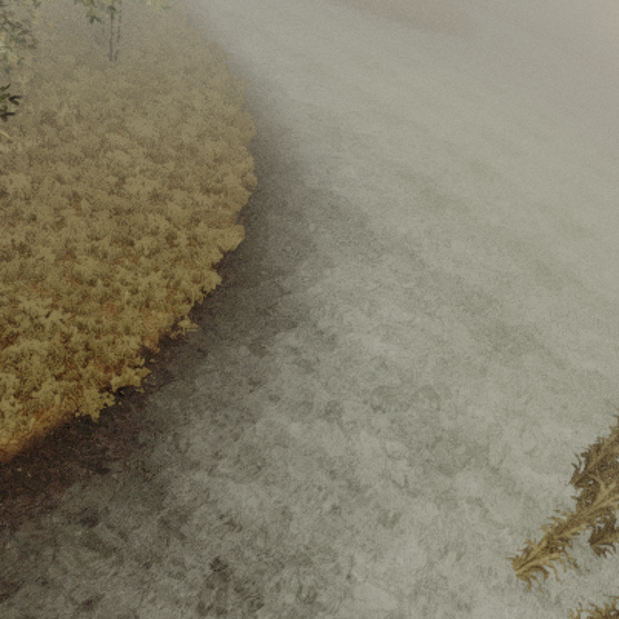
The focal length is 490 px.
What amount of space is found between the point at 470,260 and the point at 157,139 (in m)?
10.9

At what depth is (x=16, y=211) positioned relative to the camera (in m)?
11.9

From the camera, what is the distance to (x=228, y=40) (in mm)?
24088

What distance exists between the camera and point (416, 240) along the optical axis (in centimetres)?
1648

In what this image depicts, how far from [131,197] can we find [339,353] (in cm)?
679

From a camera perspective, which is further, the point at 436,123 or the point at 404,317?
the point at 436,123

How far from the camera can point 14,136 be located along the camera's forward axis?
12.9 m

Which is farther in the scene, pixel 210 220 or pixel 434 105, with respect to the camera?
pixel 434 105

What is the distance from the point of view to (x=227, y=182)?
568 inches

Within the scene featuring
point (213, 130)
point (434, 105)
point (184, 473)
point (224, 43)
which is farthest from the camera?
point (434, 105)

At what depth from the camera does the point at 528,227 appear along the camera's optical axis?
20.0 metres

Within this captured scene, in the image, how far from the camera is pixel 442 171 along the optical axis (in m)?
21.3

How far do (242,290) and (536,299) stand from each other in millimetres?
10184

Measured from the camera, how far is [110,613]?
7474 mm

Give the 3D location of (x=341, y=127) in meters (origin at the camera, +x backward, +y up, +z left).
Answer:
(-21.15, 8.08, -1.44)

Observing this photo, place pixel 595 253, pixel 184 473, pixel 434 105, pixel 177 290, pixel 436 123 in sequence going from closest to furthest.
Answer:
pixel 184 473
pixel 177 290
pixel 595 253
pixel 436 123
pixel 434 105

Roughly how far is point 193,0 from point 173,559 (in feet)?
92.4

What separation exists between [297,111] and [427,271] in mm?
10022

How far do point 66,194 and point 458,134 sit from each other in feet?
65.7
